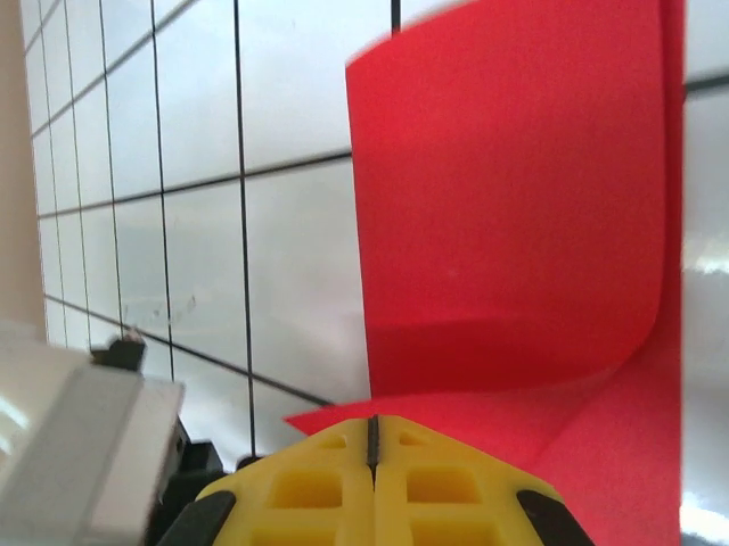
The depth at the surface at <508, 258> is 5.0 inches.
Between the surface at <335, 181> and the surface at <146, 412>, the one closer to the camera is the surface at <146, 412>.
The range from the camera to the surface at <324, 372> is 7.4 inches.
The surface at <335, 181> lies at a distance from the surface at <324, 372> of about 3.1 inches.
